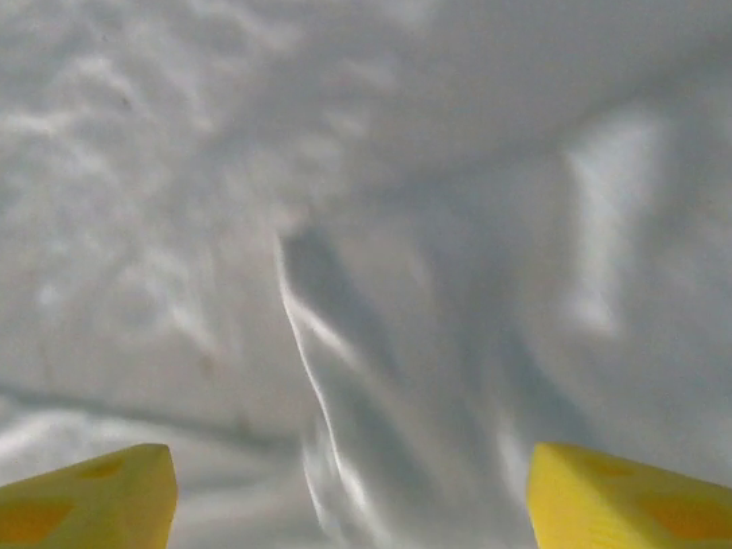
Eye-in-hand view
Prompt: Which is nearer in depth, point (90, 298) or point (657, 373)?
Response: point (657, 373)

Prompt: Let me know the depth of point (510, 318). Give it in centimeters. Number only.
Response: 15.9

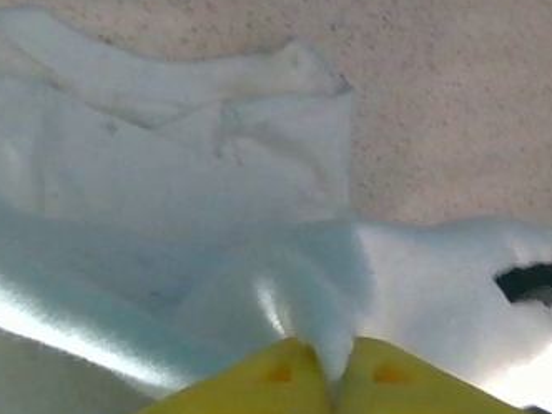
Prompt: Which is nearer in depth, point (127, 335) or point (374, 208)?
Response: point (127, 335)

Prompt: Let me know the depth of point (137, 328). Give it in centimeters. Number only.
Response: 14.6

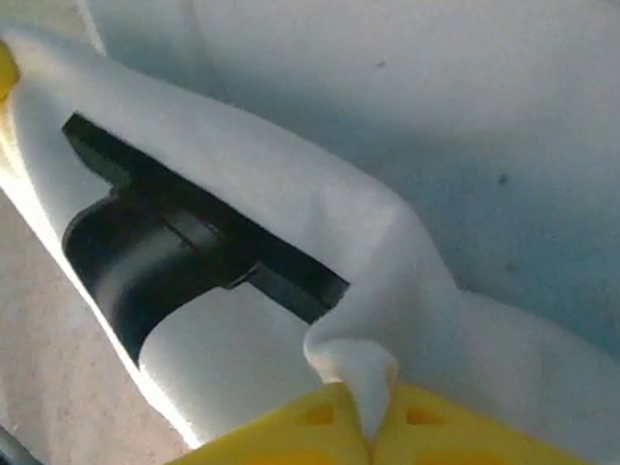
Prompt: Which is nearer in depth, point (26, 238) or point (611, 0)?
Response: point (611, 0)

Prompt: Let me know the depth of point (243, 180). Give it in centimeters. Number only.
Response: 13.0

